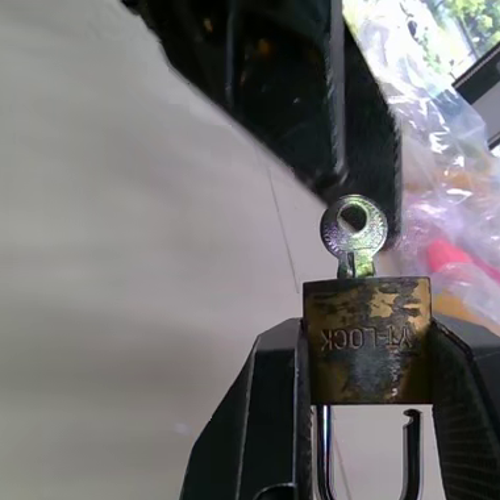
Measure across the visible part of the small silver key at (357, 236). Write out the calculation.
True size ≈ 1.2 cm
Edges: (321, 236), (386, 236)
Apparent size = 386 − 321 = 65 px
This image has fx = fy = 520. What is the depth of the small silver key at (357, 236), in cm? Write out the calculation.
Depth = focal length × true size ÷ apparent size = 520 × 1.2 ÷ 65 = 9.6 cm
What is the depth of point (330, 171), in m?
0.104
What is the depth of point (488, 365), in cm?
7.3
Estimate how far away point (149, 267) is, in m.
0.273
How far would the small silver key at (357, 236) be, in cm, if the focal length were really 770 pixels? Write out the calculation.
Depth = focal length × true size ÷ apparent size = 770 × 1.2 ÷ 65 = 14.2 cm
